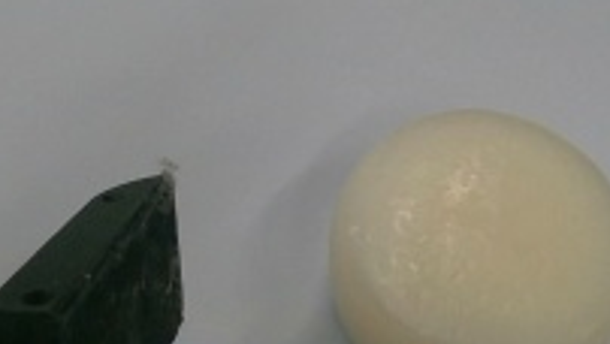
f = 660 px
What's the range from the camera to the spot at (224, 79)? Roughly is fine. I'd estimate 20 centimetres.
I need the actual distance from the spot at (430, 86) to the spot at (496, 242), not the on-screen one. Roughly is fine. 8 centimetres or so.
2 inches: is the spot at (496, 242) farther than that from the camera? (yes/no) yes
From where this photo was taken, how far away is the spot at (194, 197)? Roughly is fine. Roughly 18 centimetres from the viewpoint.
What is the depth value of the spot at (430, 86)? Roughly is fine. It's roughly 20 centimetres from the lens.
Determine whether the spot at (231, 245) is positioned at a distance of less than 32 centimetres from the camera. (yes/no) yes
